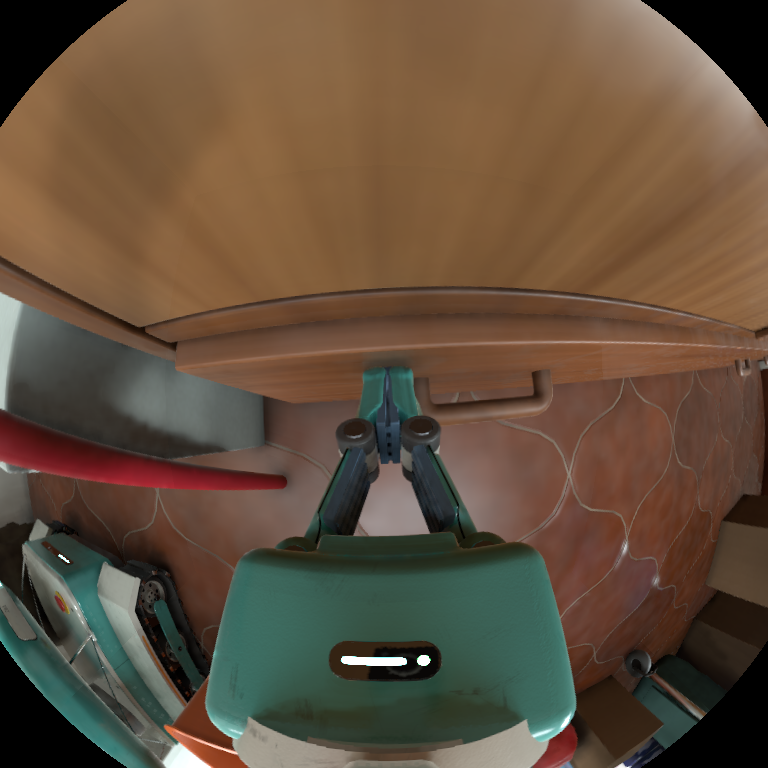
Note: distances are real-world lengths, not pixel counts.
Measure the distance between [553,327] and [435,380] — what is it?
10.3cm

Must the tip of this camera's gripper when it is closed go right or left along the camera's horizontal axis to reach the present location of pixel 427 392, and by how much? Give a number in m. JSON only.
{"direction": "right", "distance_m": 0.027}

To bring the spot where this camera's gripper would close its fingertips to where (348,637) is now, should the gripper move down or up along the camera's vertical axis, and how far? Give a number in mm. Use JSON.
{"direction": "down", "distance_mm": 36}

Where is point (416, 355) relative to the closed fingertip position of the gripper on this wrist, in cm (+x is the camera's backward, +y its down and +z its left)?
(1.3, -2.1, -1.2)

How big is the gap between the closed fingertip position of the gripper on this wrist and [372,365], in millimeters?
20

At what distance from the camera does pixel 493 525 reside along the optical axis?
0.37 metres

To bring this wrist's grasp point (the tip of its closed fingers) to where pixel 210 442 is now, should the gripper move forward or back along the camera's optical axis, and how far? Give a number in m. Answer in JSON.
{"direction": "forward", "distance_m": 0.108}

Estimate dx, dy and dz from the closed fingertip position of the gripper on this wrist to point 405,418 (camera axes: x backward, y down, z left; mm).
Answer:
(27, 5, -6)

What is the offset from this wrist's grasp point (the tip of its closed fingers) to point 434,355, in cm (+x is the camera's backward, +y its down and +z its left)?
(1.1, -2.2, -2.1)

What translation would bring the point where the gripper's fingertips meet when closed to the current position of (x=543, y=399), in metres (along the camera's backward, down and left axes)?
(-0.048, 0.003, -0.116)

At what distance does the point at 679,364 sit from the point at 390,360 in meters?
0.39

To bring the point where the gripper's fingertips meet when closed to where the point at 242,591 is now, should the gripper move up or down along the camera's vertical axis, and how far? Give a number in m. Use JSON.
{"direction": "down", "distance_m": 0.034}

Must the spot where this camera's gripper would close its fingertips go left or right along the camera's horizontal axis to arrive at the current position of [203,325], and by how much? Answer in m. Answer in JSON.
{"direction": "left", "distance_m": 0.076}

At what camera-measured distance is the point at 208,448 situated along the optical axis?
0.24 metres

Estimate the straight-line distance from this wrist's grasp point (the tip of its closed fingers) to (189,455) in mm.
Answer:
201

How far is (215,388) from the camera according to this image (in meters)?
0.26

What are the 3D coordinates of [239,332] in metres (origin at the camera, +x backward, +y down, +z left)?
(-0.112, -0.023, 0.065)

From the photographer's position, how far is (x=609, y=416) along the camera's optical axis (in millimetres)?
399

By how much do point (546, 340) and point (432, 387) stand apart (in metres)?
0.14

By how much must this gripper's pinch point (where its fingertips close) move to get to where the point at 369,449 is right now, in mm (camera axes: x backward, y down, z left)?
(37, 15, 8)
